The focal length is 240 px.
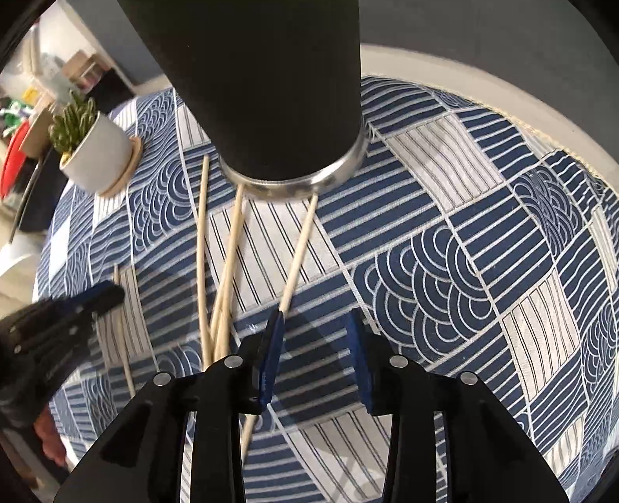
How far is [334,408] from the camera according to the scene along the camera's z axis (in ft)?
0.365

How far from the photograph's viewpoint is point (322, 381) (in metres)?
0.117

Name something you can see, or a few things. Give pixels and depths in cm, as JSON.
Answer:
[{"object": "black holder", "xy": [264, 86], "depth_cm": 8.0}]

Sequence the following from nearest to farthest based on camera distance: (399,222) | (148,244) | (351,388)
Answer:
1. (351,388)
2. (399,222)
3. (148,244)

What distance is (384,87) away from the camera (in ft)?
0.565

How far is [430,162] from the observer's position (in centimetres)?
14.6

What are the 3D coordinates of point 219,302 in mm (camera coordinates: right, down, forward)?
(-55, 31, 138)

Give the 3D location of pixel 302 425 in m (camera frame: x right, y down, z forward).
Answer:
(-0.004, 0.097, 0.110)

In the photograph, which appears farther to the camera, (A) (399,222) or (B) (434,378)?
(A) (399,222)

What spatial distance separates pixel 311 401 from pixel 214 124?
0.155 metres

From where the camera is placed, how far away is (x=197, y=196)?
0.164m

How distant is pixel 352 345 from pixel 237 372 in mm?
53

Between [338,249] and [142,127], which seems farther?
[142,127]

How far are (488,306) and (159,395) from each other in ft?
0.547

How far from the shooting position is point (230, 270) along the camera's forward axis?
0.141 metres

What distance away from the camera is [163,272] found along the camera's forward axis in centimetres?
15.1

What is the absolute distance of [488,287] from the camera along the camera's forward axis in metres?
0.117

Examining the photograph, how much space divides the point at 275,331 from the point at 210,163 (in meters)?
0.141
